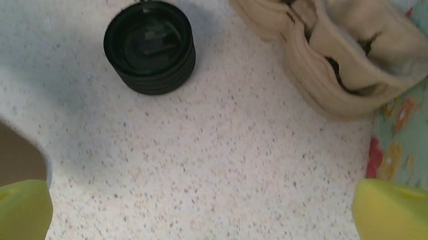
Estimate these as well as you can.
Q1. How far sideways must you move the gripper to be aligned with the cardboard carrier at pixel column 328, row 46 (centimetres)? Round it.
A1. right 11cm

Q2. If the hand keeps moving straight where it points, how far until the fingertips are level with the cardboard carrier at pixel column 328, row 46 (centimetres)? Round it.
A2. 19cm

